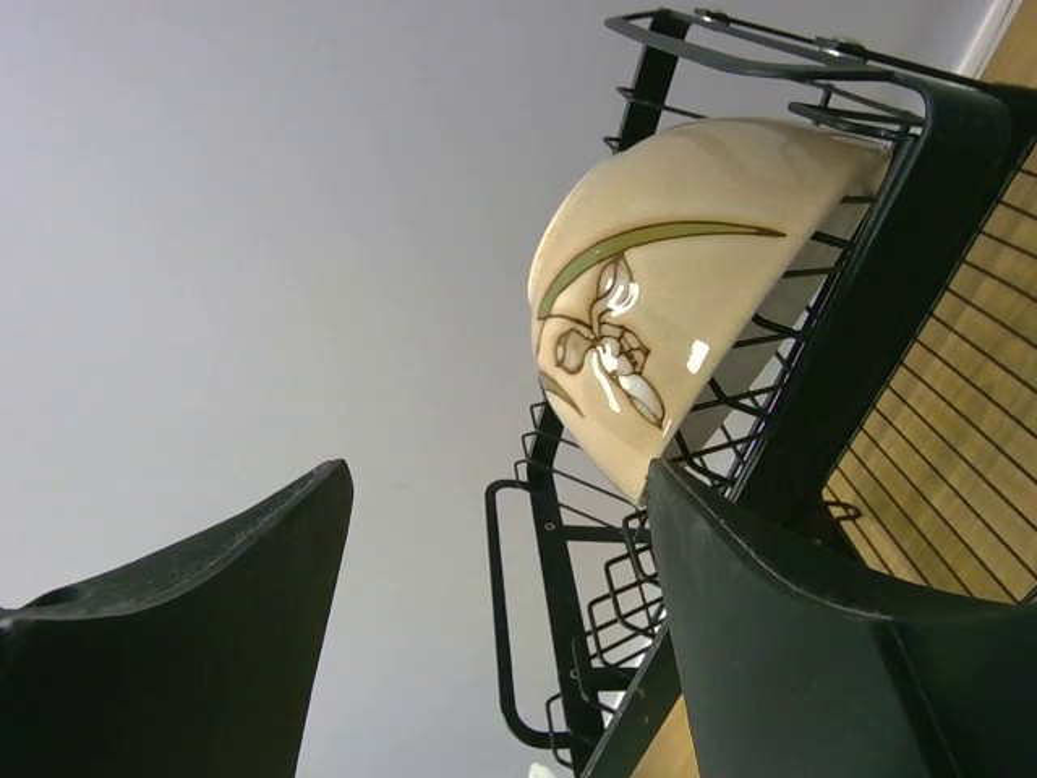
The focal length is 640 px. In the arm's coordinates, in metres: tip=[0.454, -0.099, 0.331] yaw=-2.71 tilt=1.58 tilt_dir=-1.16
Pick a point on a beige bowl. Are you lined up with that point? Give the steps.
Beige bowl: at (660, 255)
Going straight down, the gripper lands at: (785, 508)
Error right in the picture ~ 0.046 m (as if seen from straight overhead; perspective puts the point's pixel left of the landing spot)
Error up in the picture ~ 0.031 m
Picture right, in the arm's axes = (cos(yaw), sin(yaw)) = (cos(-2.71), sin(-2.71)) = (-0.908, -0.418)
Picture up, in the arm's axes = (-sin(yaw), cos(yaw)) = (0.418, -0.908)
Move = error right * picture right + error up * picture up = 0.046 * (-0.908, -0.418) + 0.031 * (0.418, -0.908) = (-0.029, -0.047) m
New position = tip + move = (0.454, -0.099) + (-0.029, -0.047) = (0.425, -0.146) m
Distance to move = sqrt((-0.029)**2 + (-0.047)**2) = 0.055 m
Lined up (within 0.02 m)? 0.055 >= 0.02, so no
